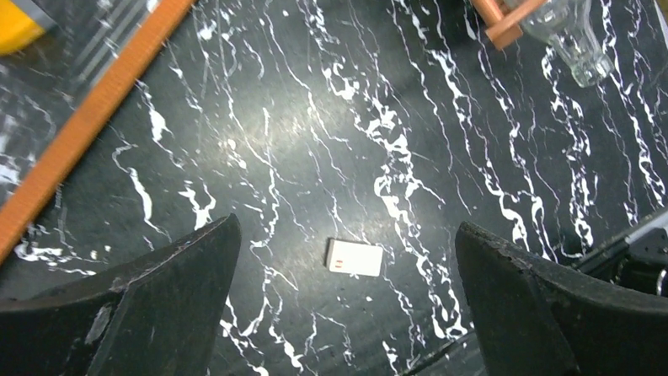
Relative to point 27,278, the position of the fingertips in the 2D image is higher.
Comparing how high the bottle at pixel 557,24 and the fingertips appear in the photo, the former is higher.
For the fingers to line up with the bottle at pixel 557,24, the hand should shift 17 cm to the right.
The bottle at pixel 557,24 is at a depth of 30 cm.
